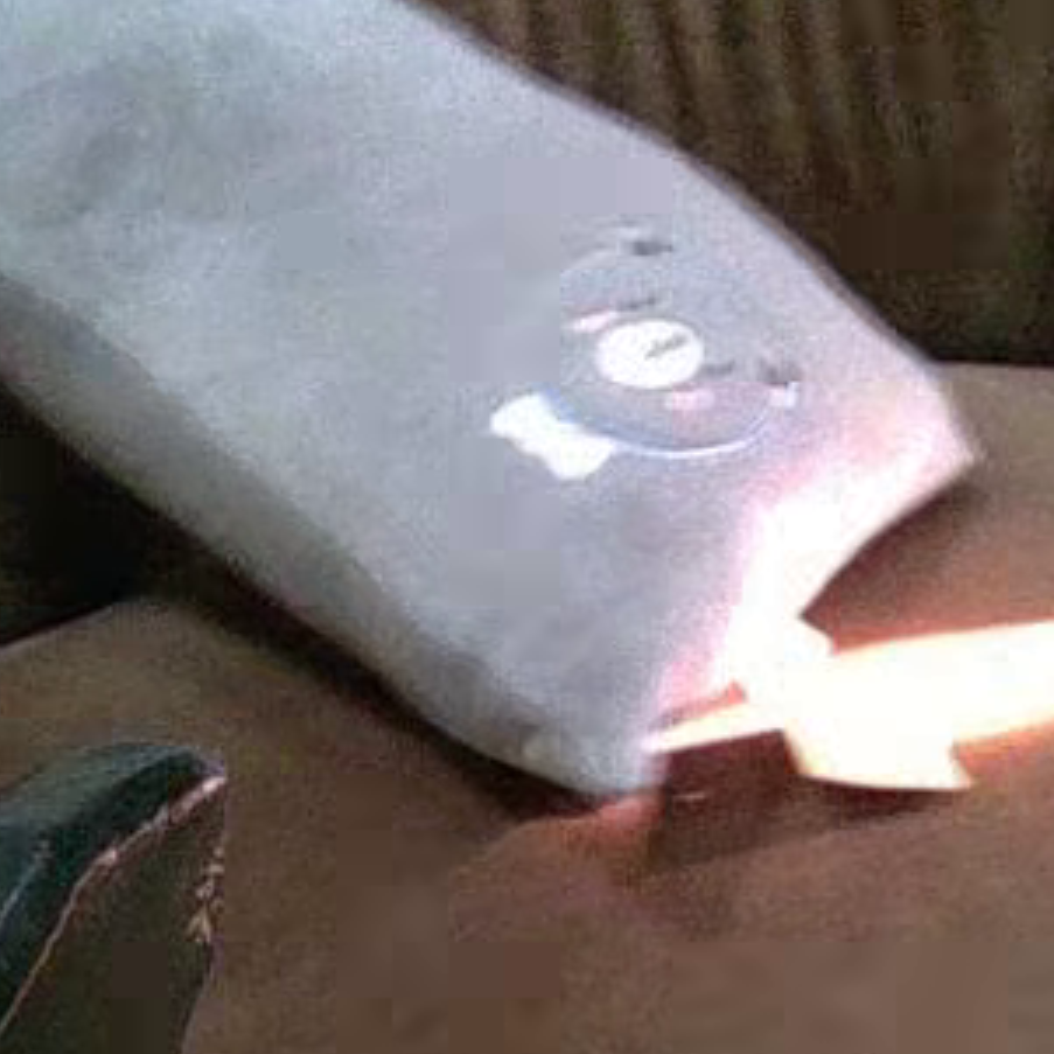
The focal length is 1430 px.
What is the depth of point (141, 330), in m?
0.419
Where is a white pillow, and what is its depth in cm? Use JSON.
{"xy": [250, 278], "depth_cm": 40.8}
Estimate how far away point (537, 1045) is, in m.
0.378
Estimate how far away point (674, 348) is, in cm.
39.6
